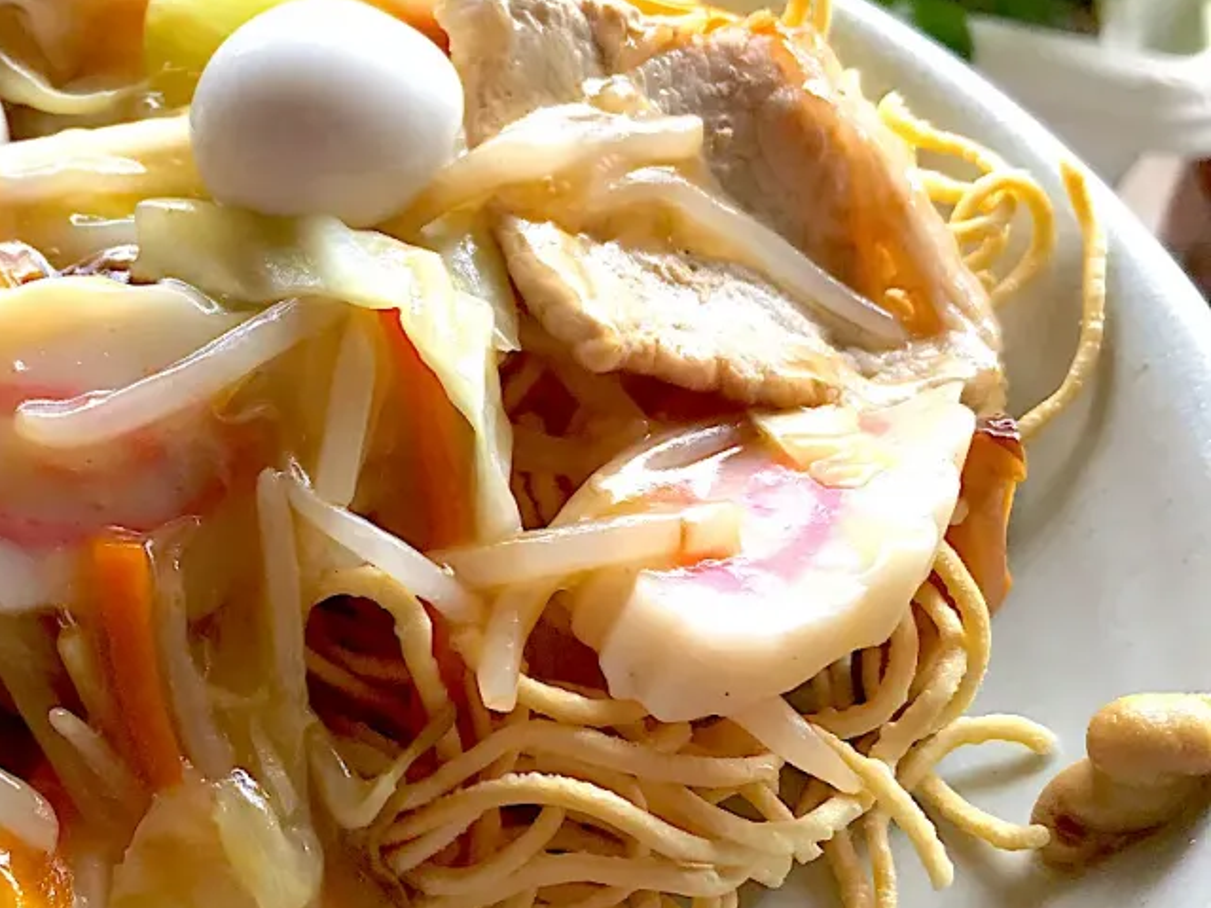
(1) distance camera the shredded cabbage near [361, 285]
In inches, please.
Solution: about 10.8 in
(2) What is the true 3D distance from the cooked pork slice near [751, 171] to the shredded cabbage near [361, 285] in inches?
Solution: about 2.2 in
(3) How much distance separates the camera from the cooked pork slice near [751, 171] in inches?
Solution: about 12.1 in
